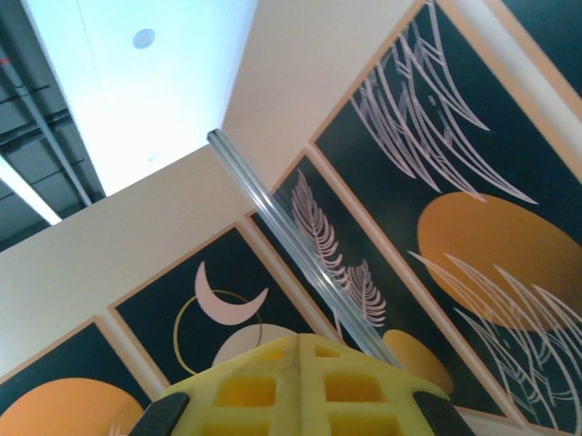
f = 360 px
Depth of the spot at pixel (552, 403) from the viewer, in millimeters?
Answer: 543 mm
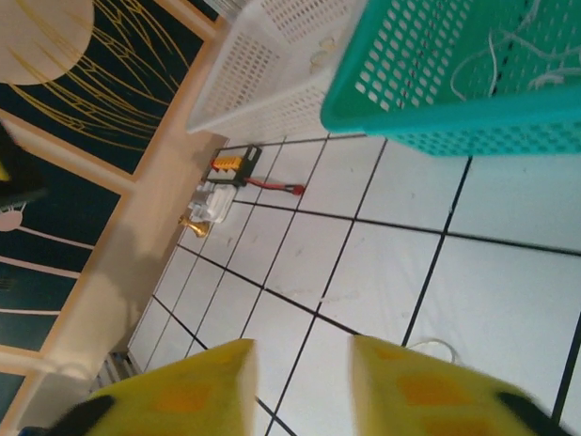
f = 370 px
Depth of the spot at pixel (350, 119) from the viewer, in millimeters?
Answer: 264 mm
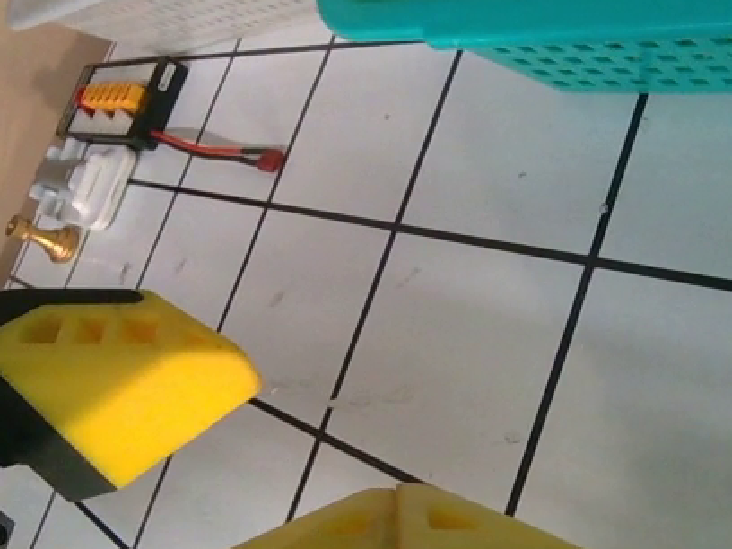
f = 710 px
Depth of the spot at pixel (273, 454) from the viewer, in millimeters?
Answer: 333 mm
